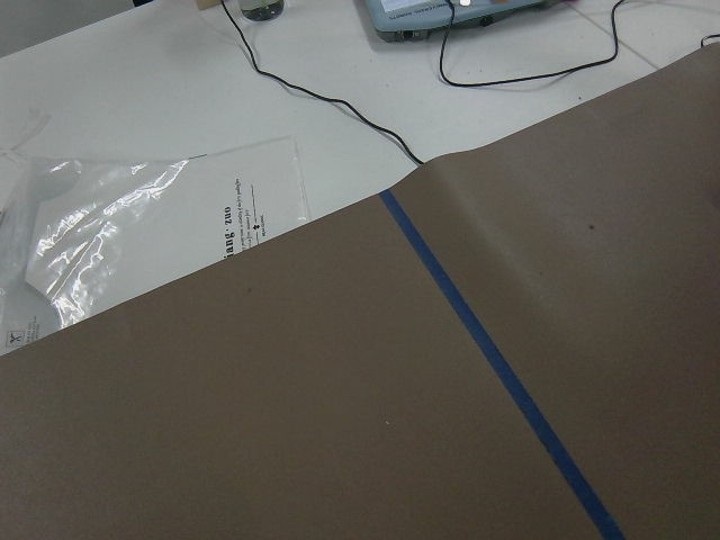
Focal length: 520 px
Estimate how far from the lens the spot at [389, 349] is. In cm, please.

Roughly 36.3 centimeters from the viewpoint.

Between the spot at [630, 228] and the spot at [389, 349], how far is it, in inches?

The distance is about 8.0 inches.

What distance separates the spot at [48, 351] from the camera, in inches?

That's 15.8 inches.

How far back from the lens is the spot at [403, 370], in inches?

Depth: 13.9 inches.

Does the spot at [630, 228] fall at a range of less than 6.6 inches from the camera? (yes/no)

No

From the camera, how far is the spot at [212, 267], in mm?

It's about 425 millimeters away.

